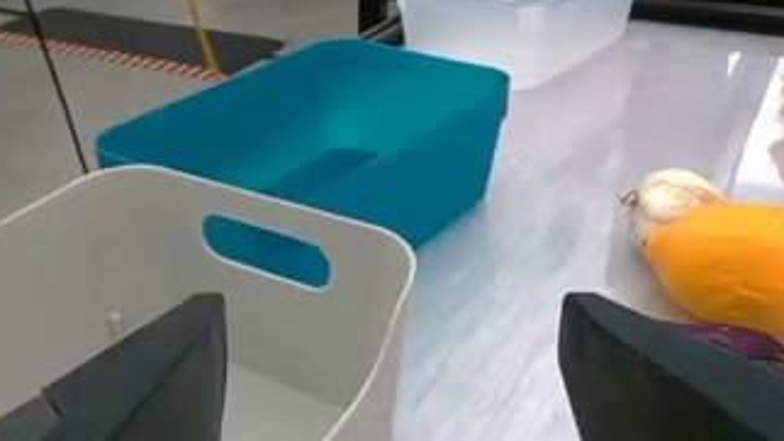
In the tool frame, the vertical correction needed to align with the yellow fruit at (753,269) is 3in down.
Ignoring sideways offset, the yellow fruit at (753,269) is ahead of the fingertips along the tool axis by 7in.
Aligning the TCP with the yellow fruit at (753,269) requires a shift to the right.
